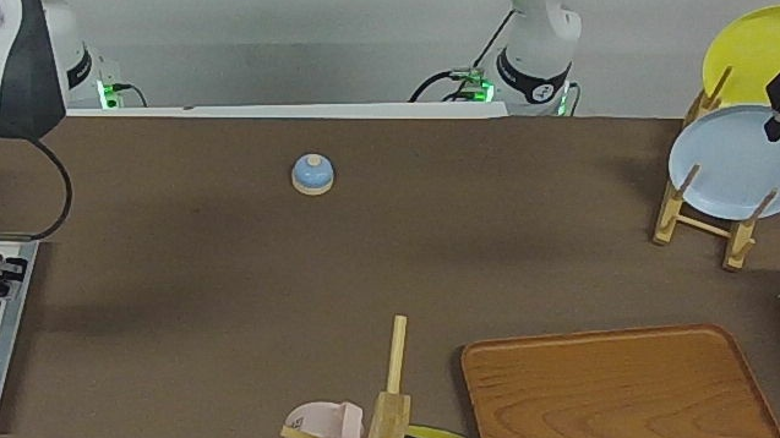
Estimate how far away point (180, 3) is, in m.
1.771
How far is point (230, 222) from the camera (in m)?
1.116
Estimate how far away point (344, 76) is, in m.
1.974
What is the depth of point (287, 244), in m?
1.095
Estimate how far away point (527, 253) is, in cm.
108.7
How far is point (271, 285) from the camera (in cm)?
105.1
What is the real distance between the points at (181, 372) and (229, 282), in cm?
15.2
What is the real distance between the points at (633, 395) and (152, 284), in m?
0.649
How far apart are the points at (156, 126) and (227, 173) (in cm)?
15.5
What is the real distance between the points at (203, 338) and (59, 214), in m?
0.308
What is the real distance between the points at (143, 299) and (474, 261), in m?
0.471
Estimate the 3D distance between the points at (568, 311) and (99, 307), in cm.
63.9
